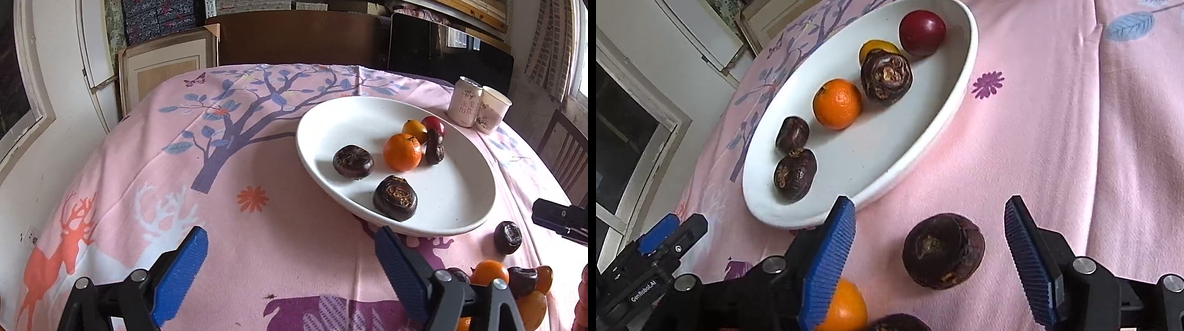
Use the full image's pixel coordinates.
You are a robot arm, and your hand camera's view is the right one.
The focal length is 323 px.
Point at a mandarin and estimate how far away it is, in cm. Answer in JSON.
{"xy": [837, 104], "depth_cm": 25.8}
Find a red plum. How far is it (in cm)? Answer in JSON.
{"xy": [922, 32], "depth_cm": 26.1}
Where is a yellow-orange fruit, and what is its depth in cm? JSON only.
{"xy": [871, 46], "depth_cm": 27.3}
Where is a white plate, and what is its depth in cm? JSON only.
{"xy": [918, 151], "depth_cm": 17.6}
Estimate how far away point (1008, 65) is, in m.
0.23
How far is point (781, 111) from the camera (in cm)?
34.2
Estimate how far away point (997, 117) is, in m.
0.21
